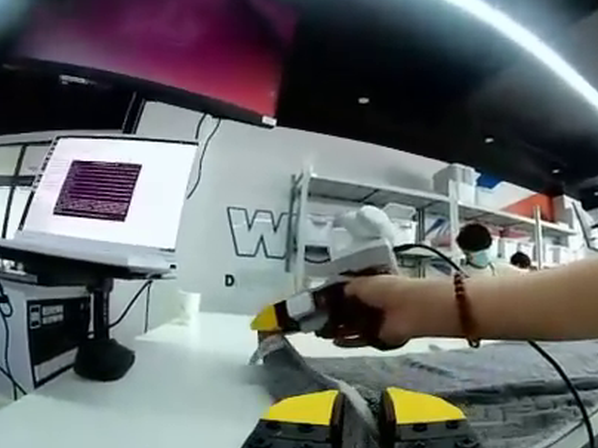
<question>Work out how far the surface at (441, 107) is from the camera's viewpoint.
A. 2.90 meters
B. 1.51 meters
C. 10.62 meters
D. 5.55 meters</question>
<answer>A.</answer>
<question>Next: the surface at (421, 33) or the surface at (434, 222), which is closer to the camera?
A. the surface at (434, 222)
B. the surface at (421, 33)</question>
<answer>B.</answer>
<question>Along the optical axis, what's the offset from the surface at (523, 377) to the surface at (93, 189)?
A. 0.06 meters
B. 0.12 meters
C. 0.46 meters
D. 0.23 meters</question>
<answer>D.</answer>
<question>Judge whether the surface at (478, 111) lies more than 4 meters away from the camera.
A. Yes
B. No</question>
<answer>B.</answer>
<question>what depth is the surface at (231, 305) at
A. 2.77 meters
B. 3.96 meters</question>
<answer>A.</answer>
